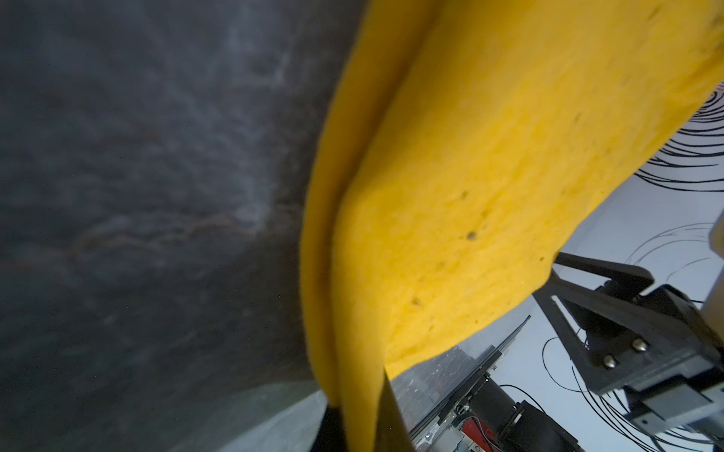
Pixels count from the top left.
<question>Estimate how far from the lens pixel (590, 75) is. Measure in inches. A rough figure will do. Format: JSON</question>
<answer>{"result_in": 3}</answer>
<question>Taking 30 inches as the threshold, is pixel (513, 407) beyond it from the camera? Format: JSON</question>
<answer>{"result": false}</answer>
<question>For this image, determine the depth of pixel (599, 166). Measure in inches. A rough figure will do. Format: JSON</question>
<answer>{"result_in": 5}</answer>
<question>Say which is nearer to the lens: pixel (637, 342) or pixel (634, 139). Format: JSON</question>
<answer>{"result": "pixel (634, 139)"}</answer>
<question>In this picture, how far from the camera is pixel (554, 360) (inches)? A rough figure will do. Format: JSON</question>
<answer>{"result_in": 25}</answer>
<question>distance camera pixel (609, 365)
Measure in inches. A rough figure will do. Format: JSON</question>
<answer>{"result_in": 7}</answer>
